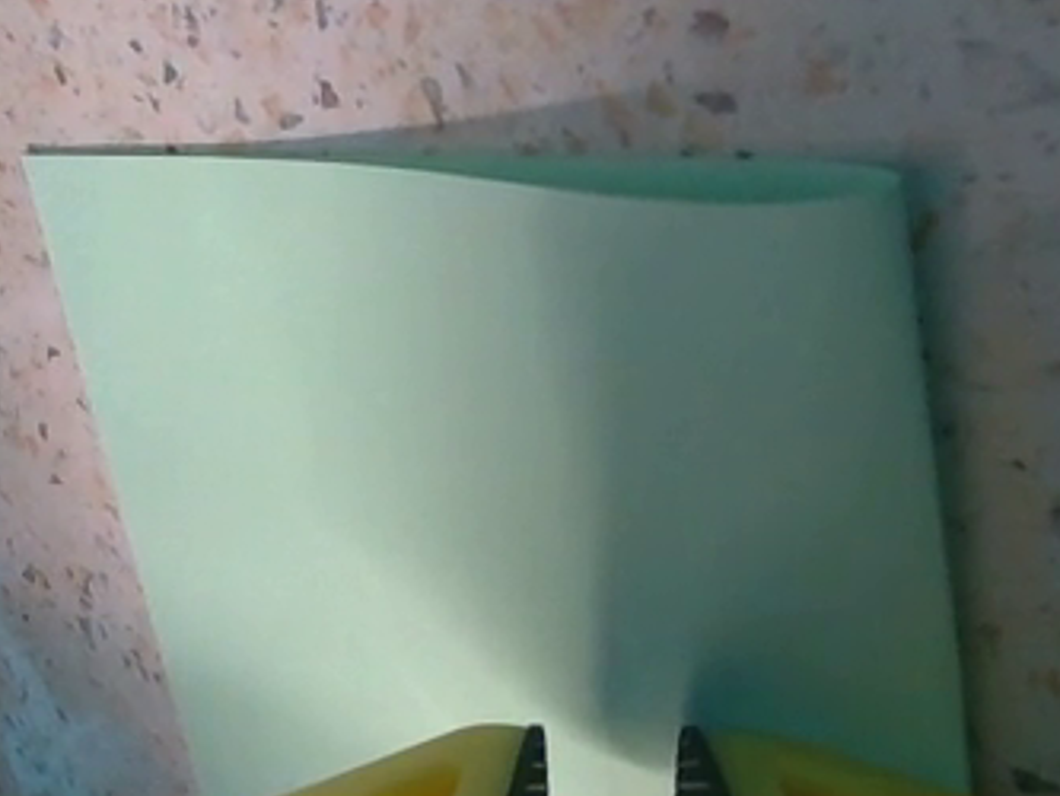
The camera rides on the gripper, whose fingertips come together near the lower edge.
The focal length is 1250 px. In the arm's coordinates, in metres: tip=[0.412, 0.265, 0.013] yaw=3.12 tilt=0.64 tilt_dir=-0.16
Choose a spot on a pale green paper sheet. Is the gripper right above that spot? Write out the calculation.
Pale green paper sheet: pixel (549, 444)
Going straight down, the gripper lands at: (638, 764)
Offset right in the image ≈ -0.007 m
Offset up in the image ≈ 0.026 m
Image right, in the arm's axes = (cos(yaw), sin(yaw)) = (cos(3.12), sin(3.12)) = (-1.000, 0.022)
Image up, in the arm's axes = (-sin(yaw), cos(yaw)) = (-0.022, -1.000)
Move = offset right × image right + offset up × image up = -0.007 × (-1.000, 0.022) + 0.026 × (-0.022, -1.000) = (0.006, -0.026) m
Target = tip + move = (0.412, 0.265) + (0.006, -0.026) = (0.418, 0.239) m
Distance to move = √(0.006² + (-0.026)²) = 0.027 m
Lined up (within 0.02 m)? 0.027 ≥ 0.02, so no
